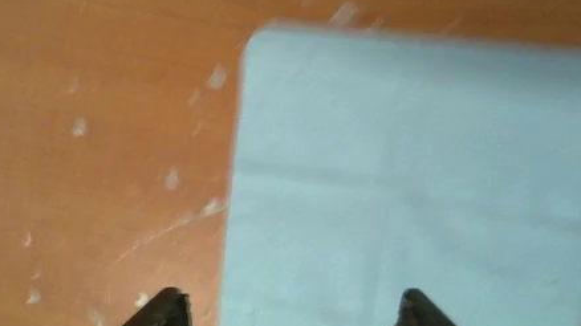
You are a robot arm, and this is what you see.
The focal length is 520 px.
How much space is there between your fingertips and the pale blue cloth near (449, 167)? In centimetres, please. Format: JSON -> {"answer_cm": 10.9}
